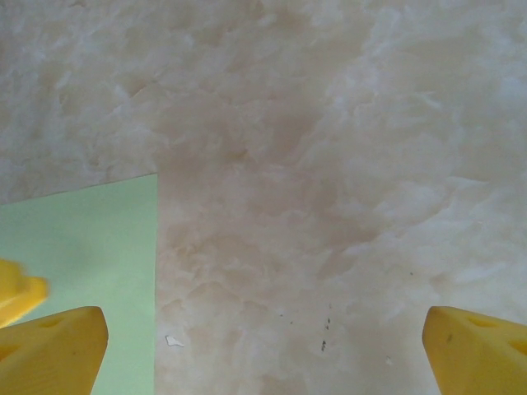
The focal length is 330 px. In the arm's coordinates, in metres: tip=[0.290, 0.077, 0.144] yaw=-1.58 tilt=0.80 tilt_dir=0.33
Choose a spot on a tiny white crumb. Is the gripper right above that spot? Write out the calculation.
Tiny white crumb: at (170, 341)
Going straight down, the gripper lands at: (330, 309)
Error right in the image ≈ -0.121 m
Error up in the image ≈ -0.023 m
Image right, in the arm's axes = (cos(yaw), sin(yaw)) = (cos(-1.58), sin(-1.58)) = (-0.009, -1.000)
Image up, in the arm's axes = (-sin(yaw), cos(yaw)) = (1.000, -0.009)
Move = error right × image right + error up × image up = -0.121 × (-0.009, -1.000) + (-0.023) × (1.000, -0.009) = (-0.022, 0.121) m
Goal = tip + move = (0.290, 0.077) + (-0.022, 0.121) = (0.268, 0.198) m
Length of the move = √((-0.022)² + 0.121²) = 0.123 m
Lined up (within 0.02 m)? 0.123 ≥ 0.02, so no
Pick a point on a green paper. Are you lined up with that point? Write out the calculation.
Green paper: at (88, 239)
Going straight down, the gripper lands at: (330, 309)
Error right in the image ≈ -0.214 m
Error up in the image ≈ 0.060 m
Image right, in the arm's axes = (cos(yaw), sin(yaw)) = (cos(-1.58), sin(-1.58)) = (-0.009, -1.000)
Image up, in the arm's axes = (-sin(yaw), cos(yaw)) = (1.000, -0.009)
Move = error right × image right + error up × image up = -0.214 × (-0.009, -1.000) + 0.060 × (1.000, -0.009) = (0.062, 0.213) m
Goal = tip + move = (0.290, 0.077) + (0.062, 0.213) = (0.352, 0.290) m
Length of the move = √(0.062² + 0.213²) = 0.222 m
Lined up (within 0.02 m)? 0.222 ≥ 0.02, so no
